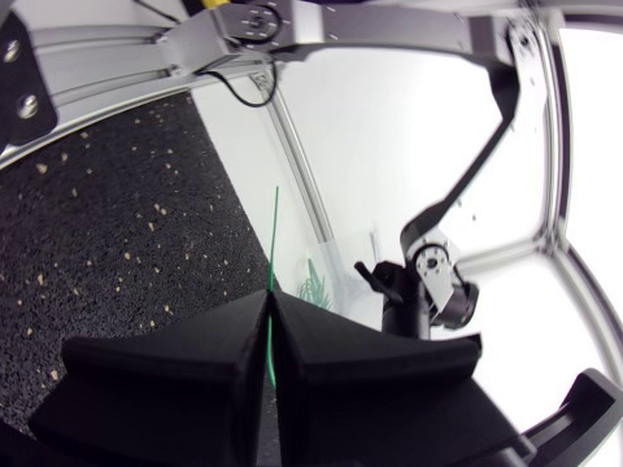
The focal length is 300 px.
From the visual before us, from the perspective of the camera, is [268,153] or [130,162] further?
[268,153]

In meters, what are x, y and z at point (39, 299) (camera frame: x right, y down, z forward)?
(-0.150, 0.040, 0.110)

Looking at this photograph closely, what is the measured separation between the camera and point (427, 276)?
1.004 feet

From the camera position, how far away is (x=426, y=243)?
12.04 inches

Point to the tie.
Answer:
[270,271]

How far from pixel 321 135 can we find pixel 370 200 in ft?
0.728

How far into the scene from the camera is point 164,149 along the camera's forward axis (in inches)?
9.88

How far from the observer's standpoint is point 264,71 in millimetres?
576

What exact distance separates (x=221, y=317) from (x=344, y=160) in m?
0.713

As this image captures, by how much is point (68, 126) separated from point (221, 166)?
8.71 inches

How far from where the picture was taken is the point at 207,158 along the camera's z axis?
1.067 ft

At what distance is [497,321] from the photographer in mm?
680

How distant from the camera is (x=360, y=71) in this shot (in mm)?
614

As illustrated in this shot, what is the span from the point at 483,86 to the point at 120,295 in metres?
0.821

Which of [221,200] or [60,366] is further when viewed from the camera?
[221,200]

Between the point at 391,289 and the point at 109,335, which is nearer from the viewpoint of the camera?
the point at 109,335

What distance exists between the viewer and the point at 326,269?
0.724 m

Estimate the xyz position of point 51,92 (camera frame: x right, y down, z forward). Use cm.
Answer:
(-15.5, -8.5, 11.1)
